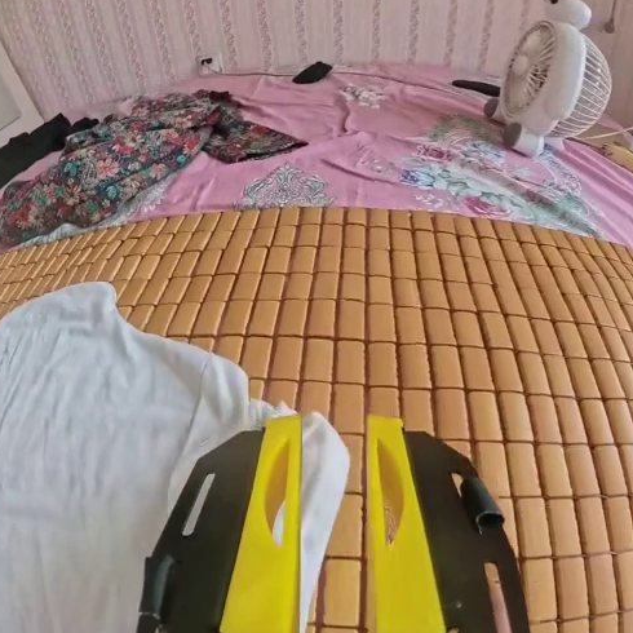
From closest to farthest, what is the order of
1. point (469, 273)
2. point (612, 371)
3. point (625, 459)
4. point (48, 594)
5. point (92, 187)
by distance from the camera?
point (48, 594) < point (625, 459) < point (612, 371) < point (469, 273) < point (92, 187)

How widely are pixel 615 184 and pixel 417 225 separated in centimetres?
49.2

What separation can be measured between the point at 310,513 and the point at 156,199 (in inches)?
18.80

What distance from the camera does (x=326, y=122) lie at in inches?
25.81

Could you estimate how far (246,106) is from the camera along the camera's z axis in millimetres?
769

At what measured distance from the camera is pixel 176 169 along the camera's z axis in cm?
56.0

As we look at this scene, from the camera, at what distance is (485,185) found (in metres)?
0.475

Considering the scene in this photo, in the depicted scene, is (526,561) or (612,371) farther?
(612,371)

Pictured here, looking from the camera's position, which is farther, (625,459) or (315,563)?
(625,459)

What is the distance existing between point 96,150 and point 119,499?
0.531m

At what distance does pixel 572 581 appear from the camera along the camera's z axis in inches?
5.63

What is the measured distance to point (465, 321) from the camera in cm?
29.3

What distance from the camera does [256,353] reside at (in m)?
0.282

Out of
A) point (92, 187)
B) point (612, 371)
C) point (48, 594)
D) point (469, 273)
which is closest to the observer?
point (48, 594)

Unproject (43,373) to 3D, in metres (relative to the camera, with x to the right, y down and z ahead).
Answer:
(-0.256, 0.037, 0.282)

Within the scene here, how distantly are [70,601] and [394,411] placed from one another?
263 millimetres

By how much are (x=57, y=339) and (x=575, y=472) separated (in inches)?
18.07

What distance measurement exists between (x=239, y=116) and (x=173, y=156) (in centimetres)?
18.2

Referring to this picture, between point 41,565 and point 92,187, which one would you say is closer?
point 41,565

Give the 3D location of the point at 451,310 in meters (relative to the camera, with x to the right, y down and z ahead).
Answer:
(0.116, -0.009, 0.304)

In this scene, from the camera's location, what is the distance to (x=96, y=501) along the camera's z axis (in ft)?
0.664

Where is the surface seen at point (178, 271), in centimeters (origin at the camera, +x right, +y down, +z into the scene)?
(-14.1, -5.1, 36.6)

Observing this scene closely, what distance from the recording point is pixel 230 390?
9.60 inches
